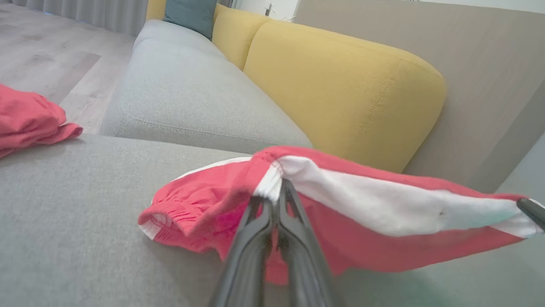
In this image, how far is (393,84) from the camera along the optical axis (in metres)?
0.666

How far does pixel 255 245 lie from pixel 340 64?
829 millimetres

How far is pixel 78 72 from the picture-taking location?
4.866 feet

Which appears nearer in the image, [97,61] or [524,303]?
[524,303]

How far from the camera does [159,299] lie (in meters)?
0.179

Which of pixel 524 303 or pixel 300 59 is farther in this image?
pixel 300 59

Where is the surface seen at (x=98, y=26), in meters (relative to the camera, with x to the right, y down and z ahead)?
(-2.057, -1.502, 2.911)

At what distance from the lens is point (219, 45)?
2194 mm

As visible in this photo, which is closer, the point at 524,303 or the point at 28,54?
the point at 524,303

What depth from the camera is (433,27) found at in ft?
2.853

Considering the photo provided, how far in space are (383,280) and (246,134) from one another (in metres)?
0.455

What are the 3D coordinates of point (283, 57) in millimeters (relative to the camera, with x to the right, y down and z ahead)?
(48, -438, 1151)

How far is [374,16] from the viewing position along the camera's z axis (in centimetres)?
112.2

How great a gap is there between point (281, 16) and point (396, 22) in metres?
1.172

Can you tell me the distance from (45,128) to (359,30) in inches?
49.91

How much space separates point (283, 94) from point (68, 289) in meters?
0.994

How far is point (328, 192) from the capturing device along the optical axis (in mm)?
109

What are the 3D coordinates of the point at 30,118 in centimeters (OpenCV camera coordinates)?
(-26.6, -3.8, 26.2)

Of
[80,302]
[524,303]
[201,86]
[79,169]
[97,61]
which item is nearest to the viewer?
[80,302]

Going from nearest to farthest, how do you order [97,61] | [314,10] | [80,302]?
[80,302]
[314,10]
[97,61]

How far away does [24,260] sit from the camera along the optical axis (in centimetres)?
16.9

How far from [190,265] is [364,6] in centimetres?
135.8

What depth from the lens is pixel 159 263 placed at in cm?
20.4
